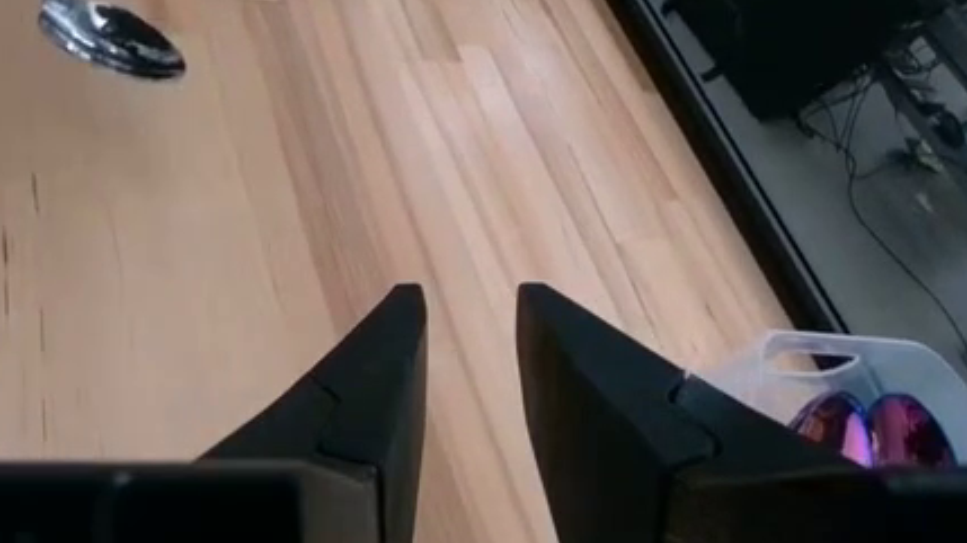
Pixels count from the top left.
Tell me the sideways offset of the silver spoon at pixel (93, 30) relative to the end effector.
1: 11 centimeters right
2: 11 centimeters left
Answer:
2: 11 centimeters left
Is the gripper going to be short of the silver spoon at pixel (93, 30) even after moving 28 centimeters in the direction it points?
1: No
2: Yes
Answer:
1: No
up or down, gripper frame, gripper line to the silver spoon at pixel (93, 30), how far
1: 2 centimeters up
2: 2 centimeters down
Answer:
1: 2 centimeters up
